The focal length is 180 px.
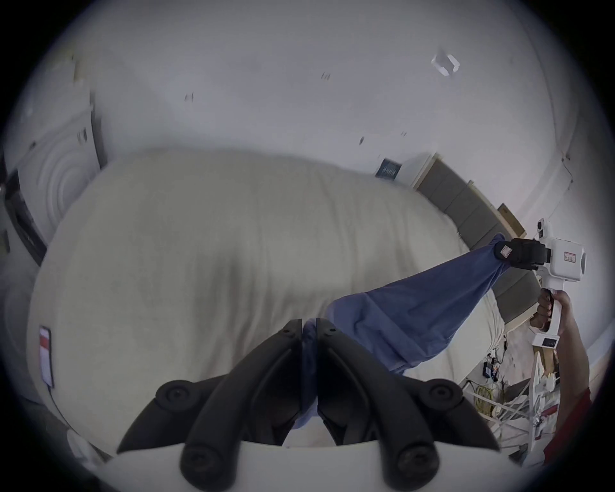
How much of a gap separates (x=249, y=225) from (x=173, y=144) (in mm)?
790

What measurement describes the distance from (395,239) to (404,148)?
81.3 cm

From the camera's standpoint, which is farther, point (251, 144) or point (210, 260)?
point (251, 144)

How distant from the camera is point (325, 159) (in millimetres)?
1030

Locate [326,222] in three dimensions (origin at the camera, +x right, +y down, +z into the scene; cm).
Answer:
(6.3, -8.1, 60.2)

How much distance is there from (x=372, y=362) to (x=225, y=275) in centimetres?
38.3

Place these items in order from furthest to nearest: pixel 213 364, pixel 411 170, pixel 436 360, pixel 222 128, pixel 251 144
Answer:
pixel 411 170 → pixel 251 144 → pixel 222 128 → pixel 436 360 → pixel 213 364

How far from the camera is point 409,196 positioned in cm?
104.0

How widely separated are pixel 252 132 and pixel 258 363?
3.368ft

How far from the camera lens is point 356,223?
0.650 meters

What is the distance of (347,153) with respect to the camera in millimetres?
1015

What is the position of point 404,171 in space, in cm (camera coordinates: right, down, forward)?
(73.3, -57.0, 118.3)

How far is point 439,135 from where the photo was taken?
0.948 m

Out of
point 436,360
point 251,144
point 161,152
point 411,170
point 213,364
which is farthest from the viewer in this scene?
point 411,170

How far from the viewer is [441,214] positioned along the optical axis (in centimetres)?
95.4

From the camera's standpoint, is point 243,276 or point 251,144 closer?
point 243,276

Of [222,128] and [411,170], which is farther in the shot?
[411,170]

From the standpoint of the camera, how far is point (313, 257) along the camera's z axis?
490 mm

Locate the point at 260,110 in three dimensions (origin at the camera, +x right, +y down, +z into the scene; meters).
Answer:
(-0.236, -0.682, 0.732)

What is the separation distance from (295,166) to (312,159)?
0.243 m

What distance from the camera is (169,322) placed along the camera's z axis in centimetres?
27.6

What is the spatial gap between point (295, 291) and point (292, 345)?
0.336 meters

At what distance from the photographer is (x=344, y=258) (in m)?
0.517
